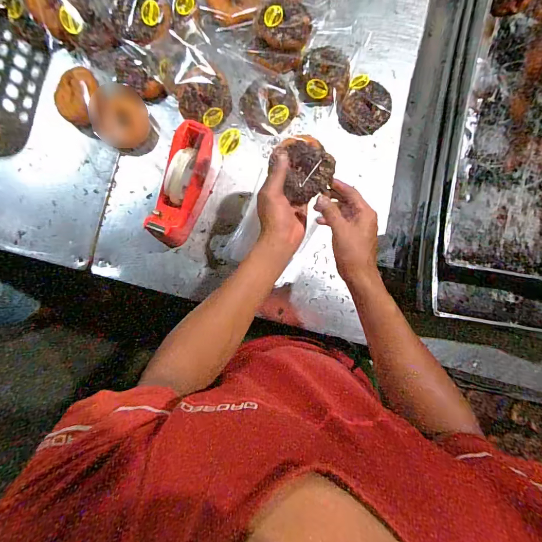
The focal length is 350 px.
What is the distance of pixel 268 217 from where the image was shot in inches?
18.56

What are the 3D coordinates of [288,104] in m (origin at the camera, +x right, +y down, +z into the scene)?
(0.034, -0.315, 0.663)

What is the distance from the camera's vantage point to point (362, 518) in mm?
212

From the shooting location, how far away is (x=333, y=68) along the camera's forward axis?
656 millimetres

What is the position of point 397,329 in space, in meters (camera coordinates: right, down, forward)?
(0.164, 0.076, 0.455)

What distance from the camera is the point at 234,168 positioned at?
68.6cm

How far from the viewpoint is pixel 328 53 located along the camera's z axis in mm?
646

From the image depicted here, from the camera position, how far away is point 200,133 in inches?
22.84

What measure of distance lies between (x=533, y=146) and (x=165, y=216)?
2.257 ft

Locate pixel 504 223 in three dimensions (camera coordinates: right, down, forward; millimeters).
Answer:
(432, -88, 649)

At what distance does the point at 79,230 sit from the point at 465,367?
0.842 metres

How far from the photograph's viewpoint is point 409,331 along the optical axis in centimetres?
46.0

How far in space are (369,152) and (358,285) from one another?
369mm

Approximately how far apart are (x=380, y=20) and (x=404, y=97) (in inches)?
6.27

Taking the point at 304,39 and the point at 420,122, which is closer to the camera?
the point at 304,39

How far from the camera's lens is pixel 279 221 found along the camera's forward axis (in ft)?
1.554

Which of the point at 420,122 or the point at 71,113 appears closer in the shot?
the point at 71,113

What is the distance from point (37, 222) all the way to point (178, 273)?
0.287 m

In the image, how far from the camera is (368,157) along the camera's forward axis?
71.3 cm

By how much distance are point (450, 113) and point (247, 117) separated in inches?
14.29
